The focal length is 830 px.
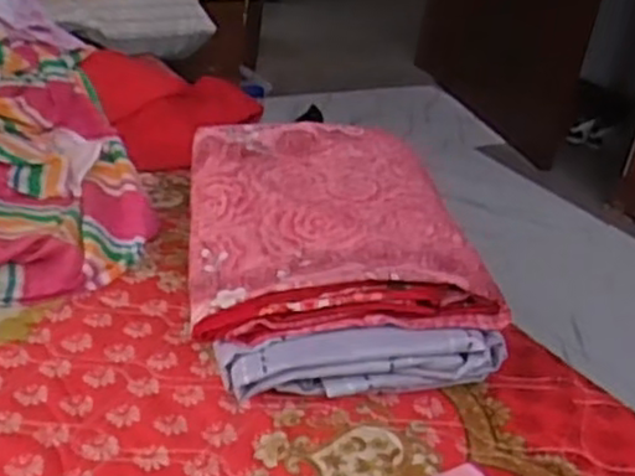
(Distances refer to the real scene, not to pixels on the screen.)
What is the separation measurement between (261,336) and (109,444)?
0.17 m

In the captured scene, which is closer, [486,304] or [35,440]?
[35,440]

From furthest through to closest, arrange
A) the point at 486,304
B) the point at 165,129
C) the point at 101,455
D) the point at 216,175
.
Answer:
1. the point at 165,129
2. the point at 216,175
3. the point at 486,304
4. the point at 101,455

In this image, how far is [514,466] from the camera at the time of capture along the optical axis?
0.76 metres

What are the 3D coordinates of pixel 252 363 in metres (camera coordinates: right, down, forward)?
(-0.062, 0.120, 0.796)

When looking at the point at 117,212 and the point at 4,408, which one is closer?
the point at 4,408

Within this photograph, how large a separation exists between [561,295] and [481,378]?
140.5 cm

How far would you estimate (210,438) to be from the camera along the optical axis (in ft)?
2.49

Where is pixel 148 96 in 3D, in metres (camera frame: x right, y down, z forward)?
(-0.279, -0.234, 1.377)

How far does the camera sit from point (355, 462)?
74.1 cm

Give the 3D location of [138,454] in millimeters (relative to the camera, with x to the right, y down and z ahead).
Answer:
(-157, 190, 734)

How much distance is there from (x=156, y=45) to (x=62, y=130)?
755 millimetres

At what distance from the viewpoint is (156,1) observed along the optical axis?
6.512ft

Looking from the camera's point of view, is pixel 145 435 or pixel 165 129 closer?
pixel 145 435

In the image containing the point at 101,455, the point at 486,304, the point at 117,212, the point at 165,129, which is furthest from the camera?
the point at 165,129

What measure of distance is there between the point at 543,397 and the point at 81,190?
0.68 metres

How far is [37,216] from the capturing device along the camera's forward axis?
110.7 cm

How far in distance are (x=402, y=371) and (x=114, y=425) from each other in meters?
0.28

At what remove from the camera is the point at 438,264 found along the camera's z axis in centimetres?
83.8

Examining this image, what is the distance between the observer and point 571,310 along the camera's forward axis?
2.13m

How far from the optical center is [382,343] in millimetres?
787

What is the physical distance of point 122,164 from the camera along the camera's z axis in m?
1.18

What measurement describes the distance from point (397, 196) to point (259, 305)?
0.812ft
